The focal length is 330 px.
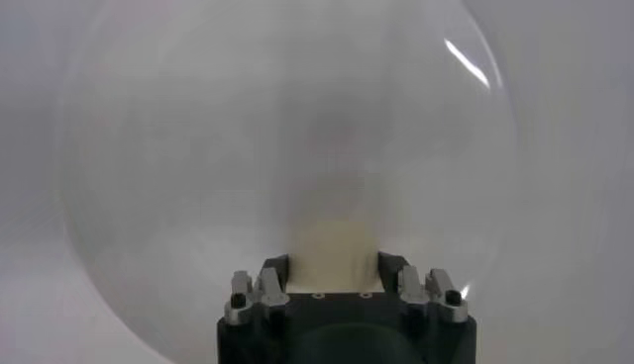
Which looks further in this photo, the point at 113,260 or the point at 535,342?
the point at 535,342

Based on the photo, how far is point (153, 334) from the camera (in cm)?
22.3

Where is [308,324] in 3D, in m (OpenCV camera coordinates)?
(-0.005, 0.059, 0.141)

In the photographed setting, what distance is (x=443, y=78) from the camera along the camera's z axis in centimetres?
24.7

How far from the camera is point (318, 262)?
0.820ft

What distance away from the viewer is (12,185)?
205 millimetres

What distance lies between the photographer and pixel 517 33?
265 mm

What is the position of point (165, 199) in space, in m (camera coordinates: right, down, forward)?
(-0.103, 0.008, 0.217)

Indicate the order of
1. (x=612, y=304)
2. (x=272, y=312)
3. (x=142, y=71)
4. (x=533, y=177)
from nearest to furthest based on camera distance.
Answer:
(x=272, y=312), (x=142, y=71), (x=533, y=177), (x=612, y=304)

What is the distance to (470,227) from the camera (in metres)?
0.27

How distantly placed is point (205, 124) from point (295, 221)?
0.301ft

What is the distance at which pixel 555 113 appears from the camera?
10.96 inches

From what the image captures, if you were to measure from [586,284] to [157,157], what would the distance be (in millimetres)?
381

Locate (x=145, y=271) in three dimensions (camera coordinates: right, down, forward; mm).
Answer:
(-117, 56, 217)

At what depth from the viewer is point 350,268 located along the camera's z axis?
26.1 centimetres

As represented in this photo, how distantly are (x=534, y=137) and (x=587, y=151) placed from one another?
58mm

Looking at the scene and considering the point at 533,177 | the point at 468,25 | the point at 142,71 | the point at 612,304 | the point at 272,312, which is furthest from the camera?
the point at 612,304

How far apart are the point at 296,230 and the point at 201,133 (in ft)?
0.31

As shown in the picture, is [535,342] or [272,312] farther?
[535,342]

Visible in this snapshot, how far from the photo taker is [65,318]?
0.714ft

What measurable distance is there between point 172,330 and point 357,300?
0.14 meters

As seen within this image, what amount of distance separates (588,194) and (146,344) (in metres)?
0.38

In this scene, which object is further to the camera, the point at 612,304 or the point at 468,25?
the point at 612,304
